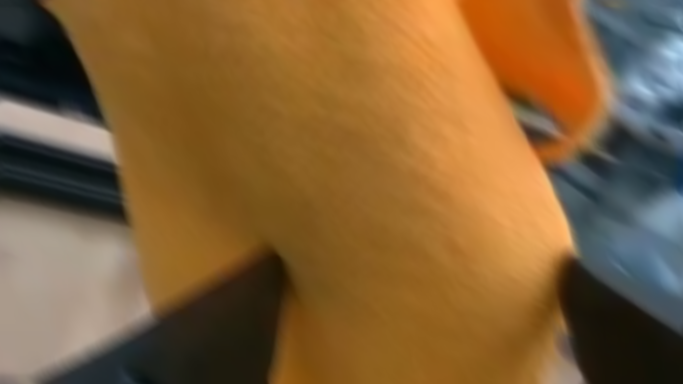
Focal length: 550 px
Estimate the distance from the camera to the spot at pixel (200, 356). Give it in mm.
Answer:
About 68 millimetres.
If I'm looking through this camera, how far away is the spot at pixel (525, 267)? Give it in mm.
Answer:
Around 97 millimetres.
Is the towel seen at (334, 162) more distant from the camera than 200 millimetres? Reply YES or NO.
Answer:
NO
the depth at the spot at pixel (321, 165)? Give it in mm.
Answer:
I'd estimate 93 millimetres.
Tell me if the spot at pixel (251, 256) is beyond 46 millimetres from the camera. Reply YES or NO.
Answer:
YES
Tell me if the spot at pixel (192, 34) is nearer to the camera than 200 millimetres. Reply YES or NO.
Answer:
YES
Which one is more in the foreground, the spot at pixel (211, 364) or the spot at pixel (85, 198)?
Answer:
The spot at pixel (211, 364) is the nearer one.
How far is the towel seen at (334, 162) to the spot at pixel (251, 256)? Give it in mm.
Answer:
Estimated: 26 millimetres.
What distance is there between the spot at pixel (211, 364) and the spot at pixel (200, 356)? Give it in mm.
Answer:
About 3 millimetres, straight-line.
